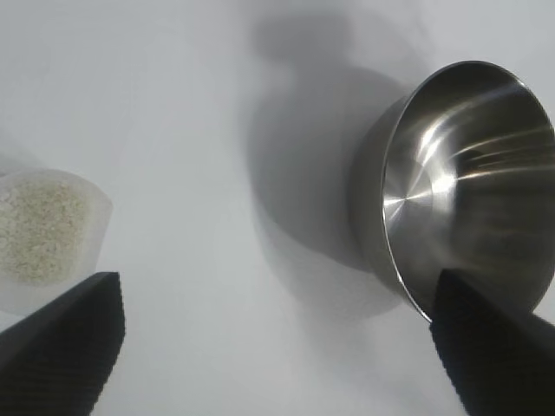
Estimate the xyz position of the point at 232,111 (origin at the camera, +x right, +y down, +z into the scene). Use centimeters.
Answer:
(-3.9, -6.6, 34.9)

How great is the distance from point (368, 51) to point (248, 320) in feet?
0.829

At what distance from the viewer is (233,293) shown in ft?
1.137

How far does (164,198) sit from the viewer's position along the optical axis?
12.76 inches

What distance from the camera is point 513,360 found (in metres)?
0.087

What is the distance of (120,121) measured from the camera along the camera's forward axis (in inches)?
12.31

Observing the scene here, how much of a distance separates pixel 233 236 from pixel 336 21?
0.672ft

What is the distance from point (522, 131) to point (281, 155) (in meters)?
0.188

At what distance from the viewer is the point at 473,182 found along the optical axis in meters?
0.388

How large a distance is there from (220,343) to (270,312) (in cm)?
4.5

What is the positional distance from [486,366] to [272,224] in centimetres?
26.7

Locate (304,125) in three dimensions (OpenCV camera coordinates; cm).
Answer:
(1.8, -5.9, 37.4)

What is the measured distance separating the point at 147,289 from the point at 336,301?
157 millimetres

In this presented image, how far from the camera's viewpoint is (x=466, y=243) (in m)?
0.383

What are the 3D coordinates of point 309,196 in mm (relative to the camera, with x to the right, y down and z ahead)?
(22, 0, 373)

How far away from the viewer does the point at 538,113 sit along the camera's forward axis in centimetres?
33.5

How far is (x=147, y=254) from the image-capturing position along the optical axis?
1.046 feet

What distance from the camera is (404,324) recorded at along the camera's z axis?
16.41 inches
